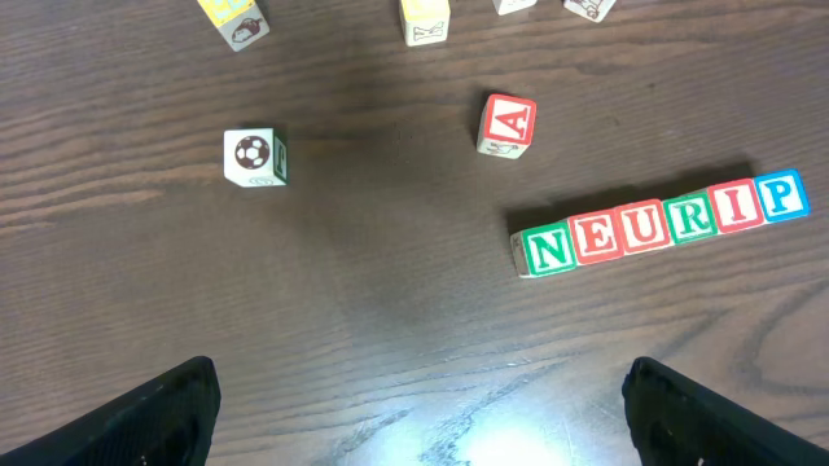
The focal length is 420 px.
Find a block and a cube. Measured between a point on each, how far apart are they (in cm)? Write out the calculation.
Block: at (508, 118), depth ≈ 26.0 cm
Cube: at (428, 34), depth ≈ 28.4 cm
Difference across the image ≈ 8.0 cm
Depth difference = 28.4 − 26.0 = 2.4 cm
Distance = √(difference across the image² + depth difference²) = √(8.0² + 2.4²) = 8.4 cm
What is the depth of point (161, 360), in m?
0.27
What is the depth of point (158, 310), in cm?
27.4
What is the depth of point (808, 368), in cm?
27.6
